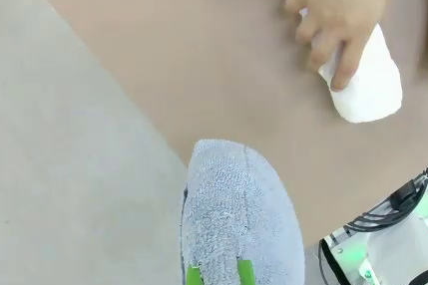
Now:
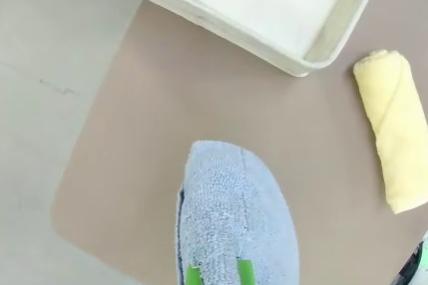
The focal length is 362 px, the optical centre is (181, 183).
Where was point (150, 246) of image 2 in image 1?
[123, 8]
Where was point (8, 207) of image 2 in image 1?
out of view
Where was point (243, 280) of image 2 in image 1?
moved
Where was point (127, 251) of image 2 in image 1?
[93, 7]
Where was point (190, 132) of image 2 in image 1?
out of view
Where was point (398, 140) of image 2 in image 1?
out of view
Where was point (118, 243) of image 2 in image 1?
out of view
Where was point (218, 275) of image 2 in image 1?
moved
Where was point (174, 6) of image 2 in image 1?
out of view
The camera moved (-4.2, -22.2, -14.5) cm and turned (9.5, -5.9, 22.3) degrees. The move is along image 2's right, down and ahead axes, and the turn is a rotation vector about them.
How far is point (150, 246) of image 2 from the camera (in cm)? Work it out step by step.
Same point in image 1: (123, 8)
Lens distortion: too large to triangulate
Depth ≈ 60.3 cm
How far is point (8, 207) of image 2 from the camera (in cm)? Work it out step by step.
Same point in image 1: out of view, so can't triangulate
Depth ≈ 163.6 cm
